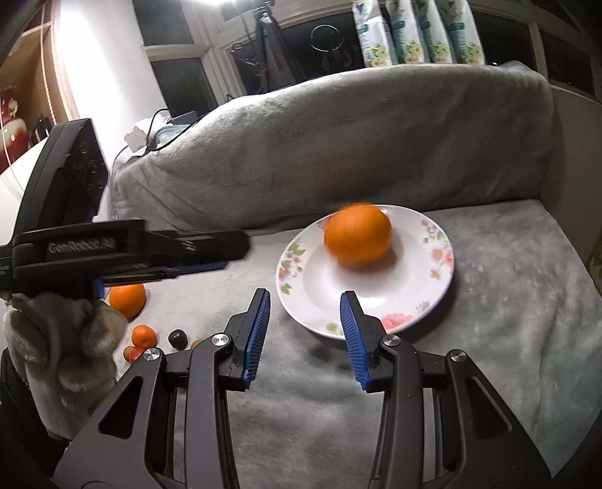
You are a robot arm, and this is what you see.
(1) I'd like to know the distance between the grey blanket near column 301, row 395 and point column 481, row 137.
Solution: 33.8 centimeters
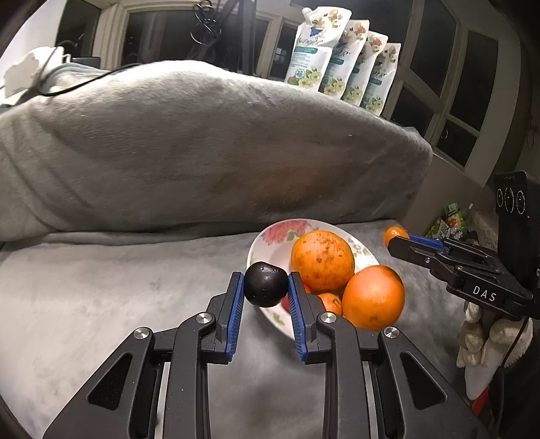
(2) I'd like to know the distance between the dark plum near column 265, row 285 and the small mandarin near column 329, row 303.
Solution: 11.0 centimeters
